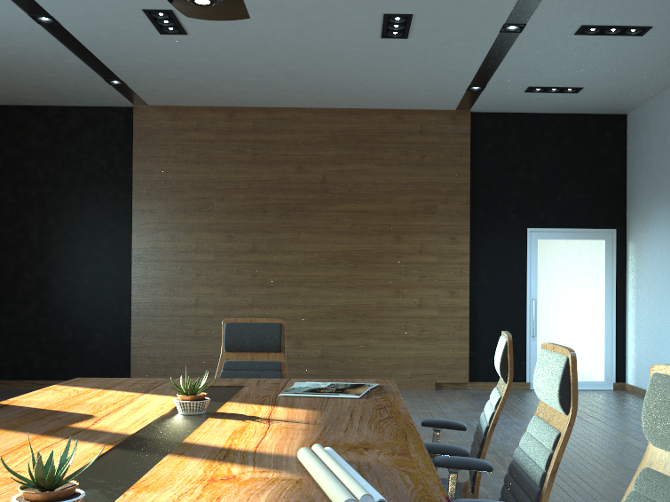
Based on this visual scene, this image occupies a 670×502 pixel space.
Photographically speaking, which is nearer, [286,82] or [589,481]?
[589,481]

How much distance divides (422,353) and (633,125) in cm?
409

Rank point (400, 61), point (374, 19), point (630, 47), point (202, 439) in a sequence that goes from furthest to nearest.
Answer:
point (400, 61), point (630, 47), point (374, 19), point (202, 439)

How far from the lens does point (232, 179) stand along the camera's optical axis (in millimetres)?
10444

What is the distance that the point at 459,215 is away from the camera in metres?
10.4

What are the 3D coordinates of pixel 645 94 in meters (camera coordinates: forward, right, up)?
(9.44, 3.77, 1.90)

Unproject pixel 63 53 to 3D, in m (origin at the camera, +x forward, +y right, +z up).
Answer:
(8.32, -2.78, 2.02)

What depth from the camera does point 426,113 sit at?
10.4 m

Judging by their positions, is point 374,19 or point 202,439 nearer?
point 202,439

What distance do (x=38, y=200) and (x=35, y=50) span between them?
2.84m

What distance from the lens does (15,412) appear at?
10.5 feet

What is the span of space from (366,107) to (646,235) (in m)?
3.93

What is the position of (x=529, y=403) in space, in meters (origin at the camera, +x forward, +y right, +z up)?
(8.99, 2.26, -1.78)

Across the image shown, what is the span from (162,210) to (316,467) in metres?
8.77

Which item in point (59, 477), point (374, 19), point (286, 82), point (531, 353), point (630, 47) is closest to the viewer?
point (59, 477)

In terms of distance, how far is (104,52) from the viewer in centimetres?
825

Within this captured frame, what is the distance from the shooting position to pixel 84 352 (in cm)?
1047

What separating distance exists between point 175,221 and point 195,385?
7373mm

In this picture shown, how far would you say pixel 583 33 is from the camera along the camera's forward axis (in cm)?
728

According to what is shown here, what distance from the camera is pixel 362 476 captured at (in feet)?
6.85

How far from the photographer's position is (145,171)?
1048cm

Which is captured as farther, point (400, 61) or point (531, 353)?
point (531, 353)

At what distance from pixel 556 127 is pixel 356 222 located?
299 centimetres
